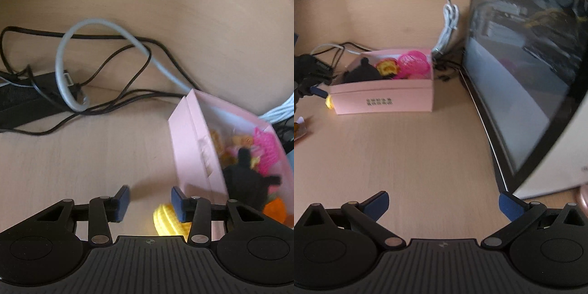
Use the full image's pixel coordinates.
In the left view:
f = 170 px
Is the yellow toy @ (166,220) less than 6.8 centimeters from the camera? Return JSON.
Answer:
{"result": false}
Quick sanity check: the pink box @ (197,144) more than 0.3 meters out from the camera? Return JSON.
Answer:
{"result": false}
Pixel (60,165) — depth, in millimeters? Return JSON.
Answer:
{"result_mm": 159}
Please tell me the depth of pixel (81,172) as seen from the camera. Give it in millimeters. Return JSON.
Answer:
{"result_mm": 164}
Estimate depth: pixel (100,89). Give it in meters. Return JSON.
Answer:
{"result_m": 0.235}
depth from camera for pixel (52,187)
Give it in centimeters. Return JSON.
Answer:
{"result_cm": 14.4}
